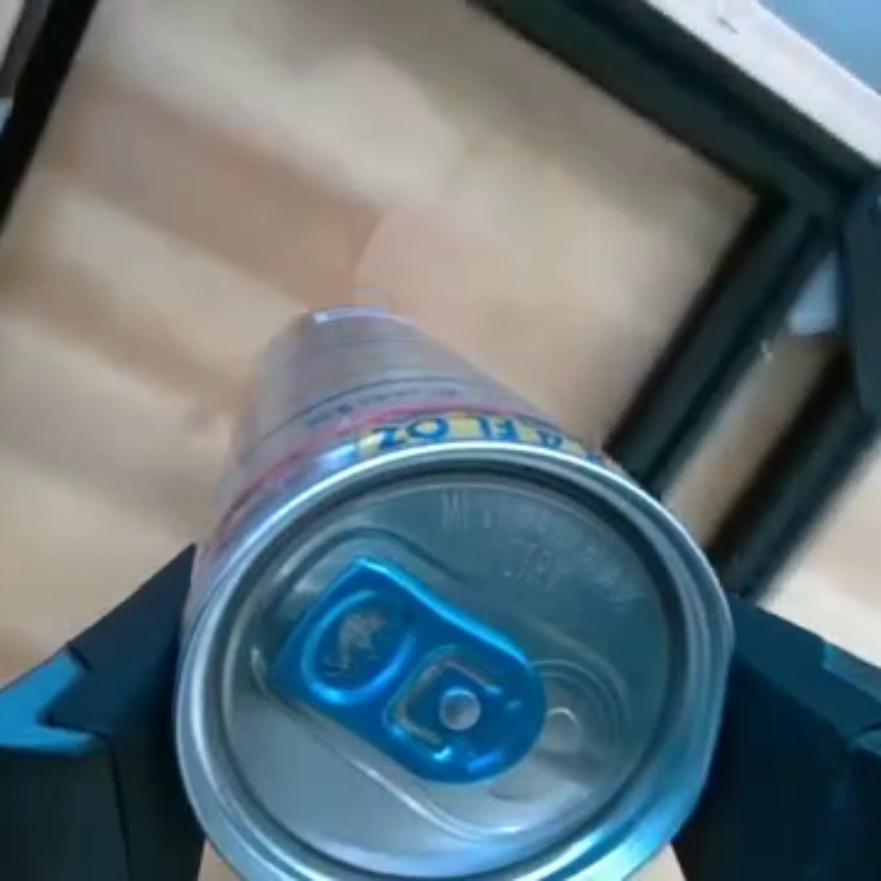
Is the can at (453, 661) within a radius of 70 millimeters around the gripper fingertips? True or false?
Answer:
True
